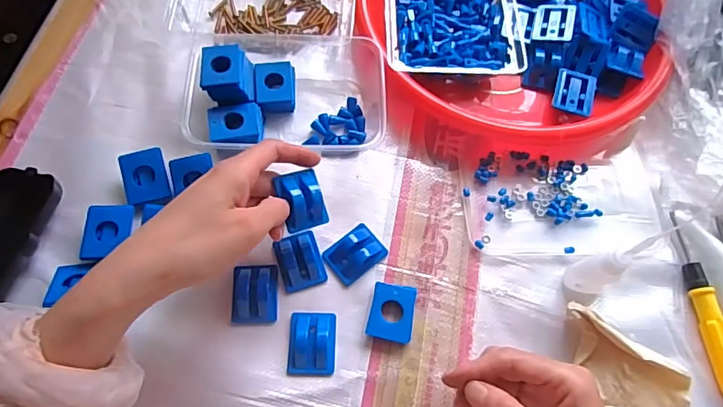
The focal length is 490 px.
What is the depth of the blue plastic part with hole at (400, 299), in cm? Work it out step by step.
Endpoints: (398, 285), (387, 340)
Actual span ≈ 4.3 cm
Apparent span = √((398 − 387)² + (340 − 285)²) = 56 px
Distance from the camera = focal length × actual span ÷ apparent span = 490 × 4.3 ÷ 56 = 37.6 cm
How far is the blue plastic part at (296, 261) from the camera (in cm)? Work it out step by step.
Endpoints: (291, 234), (307, 288)
Actual span ≈ 4.4 cm
Apparent span = √((307 − 291)² + (288 − 234)²) = 56 px
Distance from the camera = focal length × actual span ÷ apparent span = 490 × 4.4 ÷ 56 = 38.5 cm
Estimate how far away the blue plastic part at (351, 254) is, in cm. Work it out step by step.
Endpoints: (332, 272), (376, 237)
Actual span ≈ 4.5 cm
Apparent span = √((376 − 332)² + (272 − 237)²) = 56 px
Distance from the camera = focal length × actual span ÷ apparent span = 490 × 4.5 ÷ 56 = 39.4 cm
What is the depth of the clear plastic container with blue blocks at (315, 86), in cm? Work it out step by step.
Endpoints: (183, 93), (385, 98)
Actual span ≈ 17.8 cm
Apparent span = √((385 − 183)² + (98 − 93)²) = 202 px
Distance from the camera = focal length × actual span ÷ apparent span = 490 × 17.8 ÷ 202 = 43.2 cm
